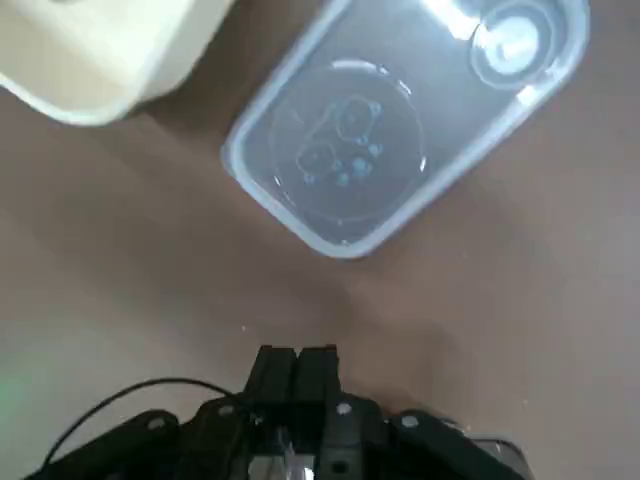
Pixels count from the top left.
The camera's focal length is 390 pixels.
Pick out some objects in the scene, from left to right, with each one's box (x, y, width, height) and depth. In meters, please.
- white plastic container: [0, 0, 234, 126], 0.166 m
- clear plastic container lid: [223, 0, 366, 258], 0.216 m

